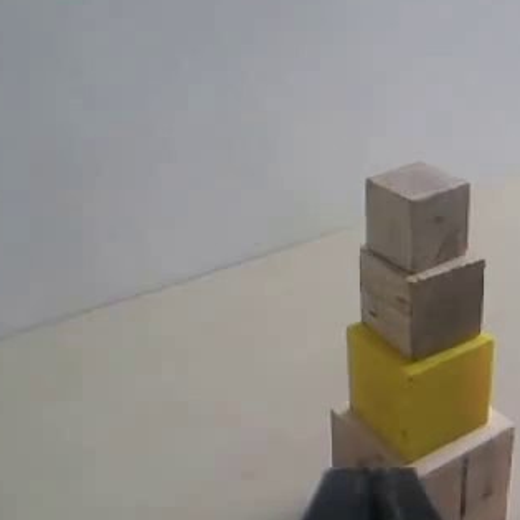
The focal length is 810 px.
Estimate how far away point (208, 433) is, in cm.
59.4
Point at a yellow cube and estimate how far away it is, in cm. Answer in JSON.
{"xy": [418, 405], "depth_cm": 43.4}
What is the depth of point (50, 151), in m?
0.660
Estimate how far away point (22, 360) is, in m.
0.677
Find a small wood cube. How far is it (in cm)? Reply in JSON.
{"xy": [415, 203], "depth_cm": 39.3}
